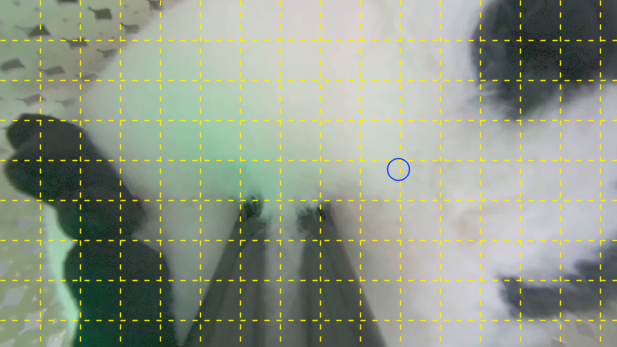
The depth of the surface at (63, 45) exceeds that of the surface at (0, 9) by 0.03 m.
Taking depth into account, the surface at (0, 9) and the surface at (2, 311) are 0.09 m apart.
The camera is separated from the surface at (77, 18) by 0.09 m.
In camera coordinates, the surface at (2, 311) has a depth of 0.09 m.
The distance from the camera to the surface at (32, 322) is 0.10 m.
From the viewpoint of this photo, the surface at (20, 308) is 0.10 m away.
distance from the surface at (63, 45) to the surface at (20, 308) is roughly 0.09 m
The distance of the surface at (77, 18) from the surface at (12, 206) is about 0.07 m.
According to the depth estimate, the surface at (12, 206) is 0.10 m from the camera.
